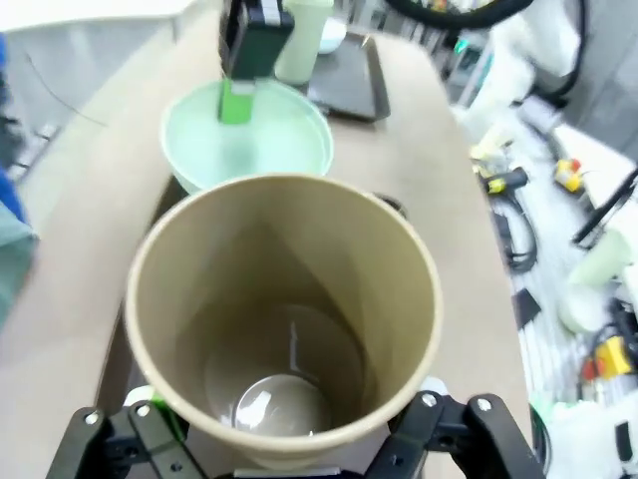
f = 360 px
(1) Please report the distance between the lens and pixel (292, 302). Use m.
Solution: around 0.172 meters
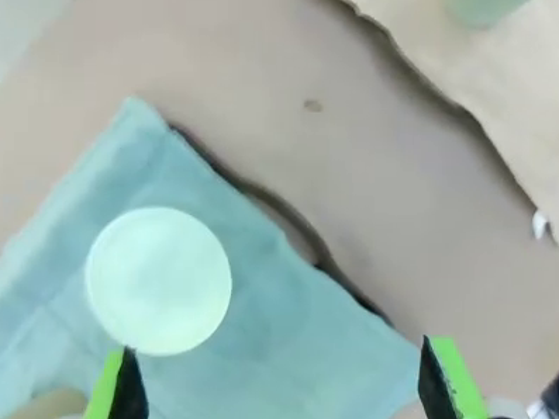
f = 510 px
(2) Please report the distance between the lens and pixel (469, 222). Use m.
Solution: around 0.442 meters
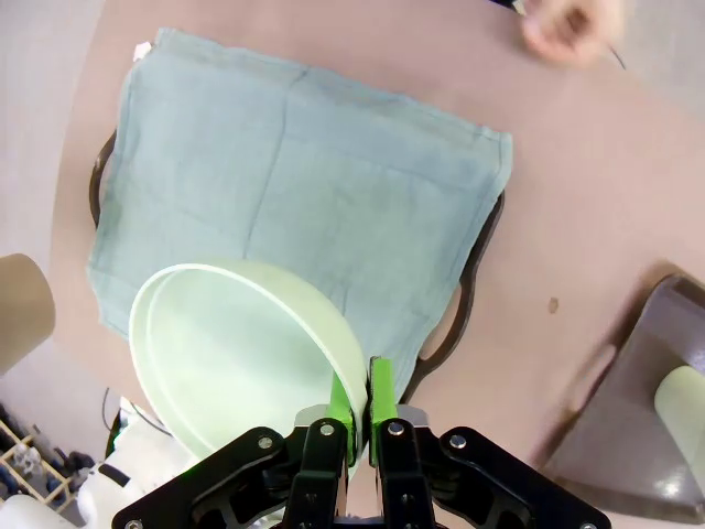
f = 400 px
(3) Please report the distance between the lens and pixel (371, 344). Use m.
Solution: around 0.386 meters
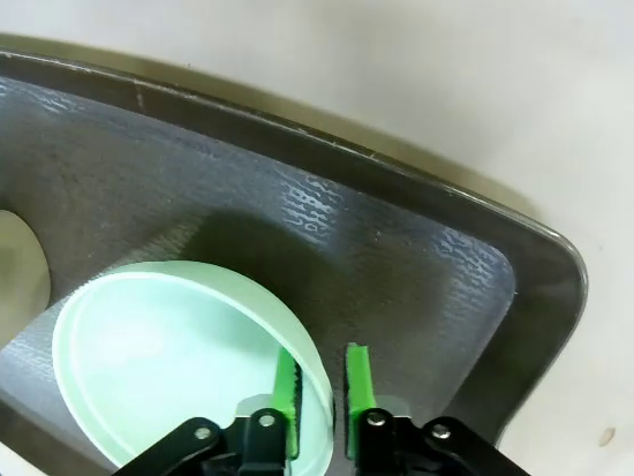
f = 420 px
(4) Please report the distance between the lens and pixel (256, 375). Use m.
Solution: around 0.166 meters
